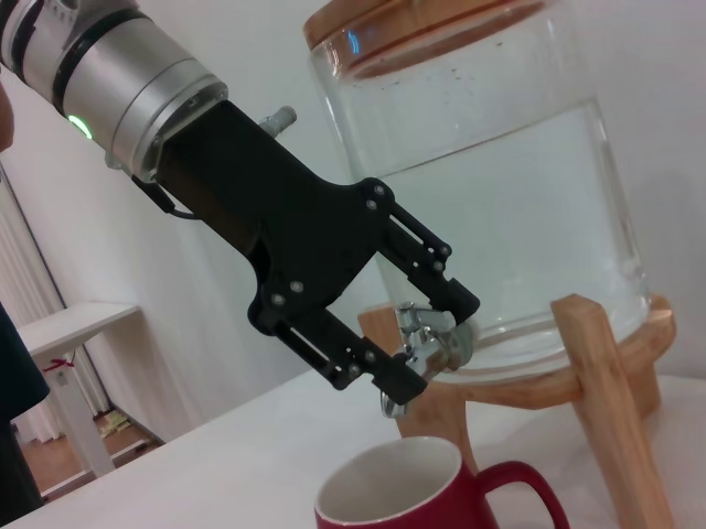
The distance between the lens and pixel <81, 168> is 73.3 in.
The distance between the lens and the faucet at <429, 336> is 14.8 in.
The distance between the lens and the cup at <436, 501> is 12.9 in.
